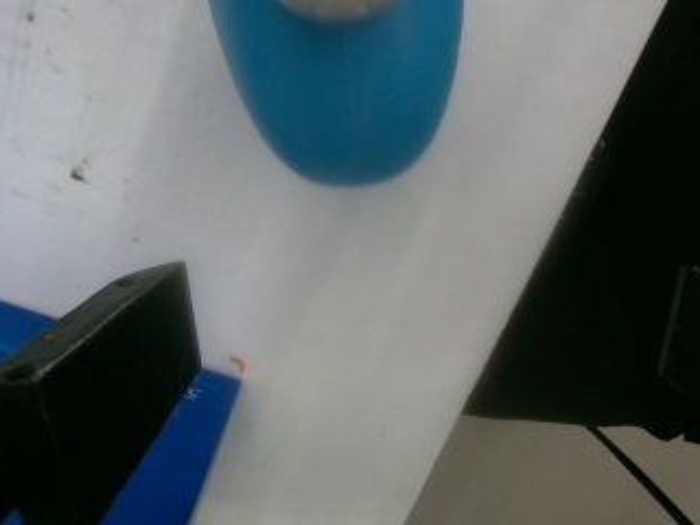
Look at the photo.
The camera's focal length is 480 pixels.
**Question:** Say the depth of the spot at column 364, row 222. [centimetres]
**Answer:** 26.9 centimeters

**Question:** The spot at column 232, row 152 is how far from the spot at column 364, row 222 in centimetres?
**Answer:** 8.0 centimeters

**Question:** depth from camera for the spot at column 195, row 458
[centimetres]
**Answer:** 22.7 centimeters

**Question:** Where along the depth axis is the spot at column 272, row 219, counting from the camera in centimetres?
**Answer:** 26.8 centimeters

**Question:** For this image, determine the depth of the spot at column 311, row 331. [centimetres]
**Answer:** 28.8 centimeters

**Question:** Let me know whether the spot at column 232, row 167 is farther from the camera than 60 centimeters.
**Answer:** Nope

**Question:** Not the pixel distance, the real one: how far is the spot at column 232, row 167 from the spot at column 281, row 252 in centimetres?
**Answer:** 5.3 centimeters

